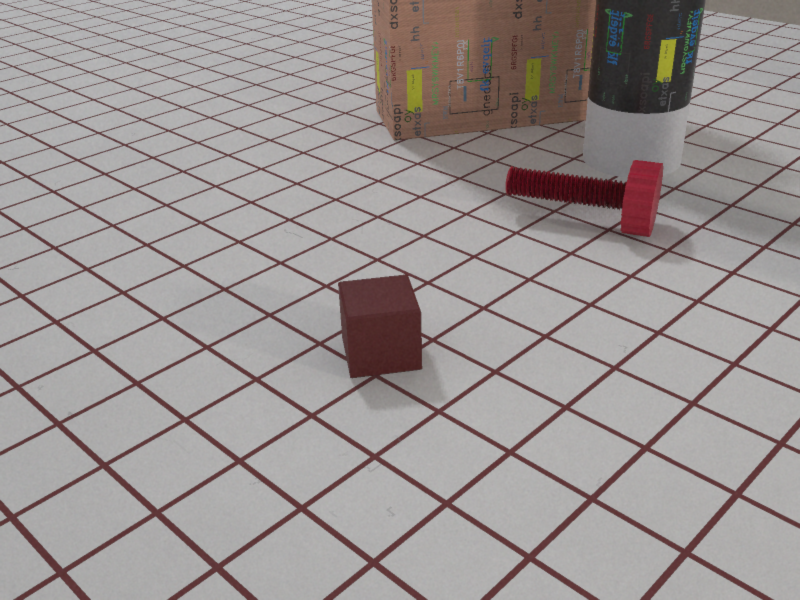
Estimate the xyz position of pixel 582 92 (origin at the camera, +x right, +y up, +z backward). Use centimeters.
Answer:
(12.5, 14.2, -59.3)

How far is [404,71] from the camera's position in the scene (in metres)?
0.559

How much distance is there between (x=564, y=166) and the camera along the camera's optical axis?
0.537 metres

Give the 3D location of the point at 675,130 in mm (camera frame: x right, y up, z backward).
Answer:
(162, 100, -509)

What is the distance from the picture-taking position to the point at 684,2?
468mm

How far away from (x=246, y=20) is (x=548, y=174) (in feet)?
1.702

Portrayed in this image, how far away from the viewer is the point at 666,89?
49.1 cm

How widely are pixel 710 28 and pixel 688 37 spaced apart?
359mm

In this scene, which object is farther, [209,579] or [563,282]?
[563,282]

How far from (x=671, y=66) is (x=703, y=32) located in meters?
0.347

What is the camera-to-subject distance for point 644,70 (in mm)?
486

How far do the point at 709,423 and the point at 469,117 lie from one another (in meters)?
0.316

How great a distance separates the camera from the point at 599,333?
0.380 meters

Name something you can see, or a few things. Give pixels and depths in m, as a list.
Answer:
- cube (380, 326): 0.345 m

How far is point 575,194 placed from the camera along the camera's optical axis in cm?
45.7

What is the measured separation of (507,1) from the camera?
1.803ft

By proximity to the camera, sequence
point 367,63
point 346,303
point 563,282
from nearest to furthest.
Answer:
point 346,303, point 563,282, point 367,63
